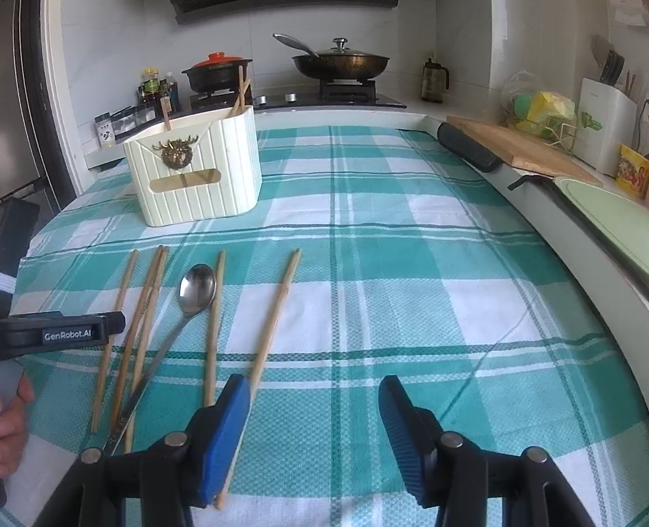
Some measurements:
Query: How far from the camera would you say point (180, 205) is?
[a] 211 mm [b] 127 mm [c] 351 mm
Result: [c]
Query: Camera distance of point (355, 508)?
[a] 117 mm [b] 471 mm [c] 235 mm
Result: [a]
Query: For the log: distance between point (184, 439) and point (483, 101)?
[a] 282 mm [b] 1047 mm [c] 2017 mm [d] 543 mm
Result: [b]
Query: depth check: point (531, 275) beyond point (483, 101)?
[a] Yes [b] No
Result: [b]
